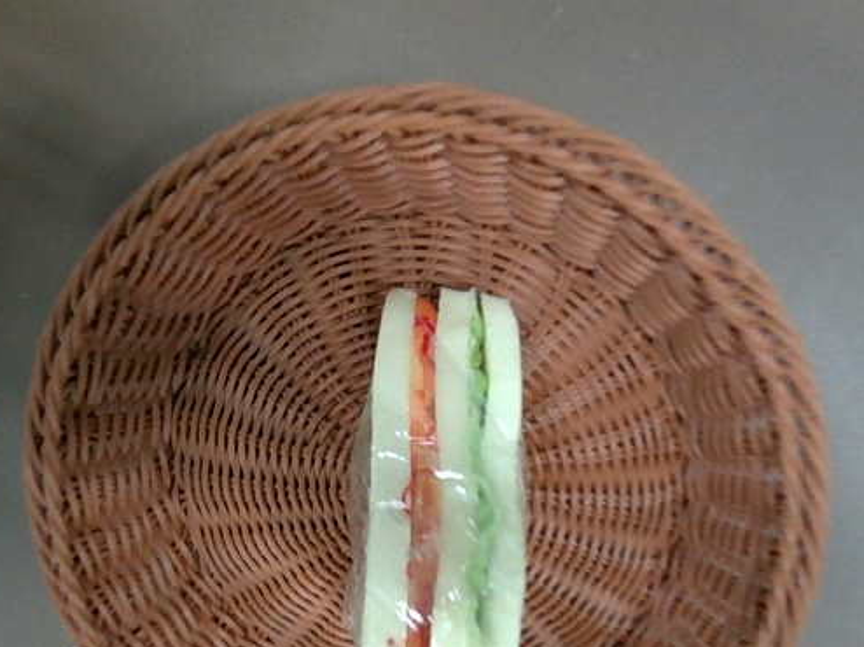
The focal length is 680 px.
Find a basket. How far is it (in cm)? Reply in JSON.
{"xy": [189, 424], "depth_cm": 29.0}
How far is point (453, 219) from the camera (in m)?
0.262
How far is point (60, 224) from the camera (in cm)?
29.0
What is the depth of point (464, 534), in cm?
20.4
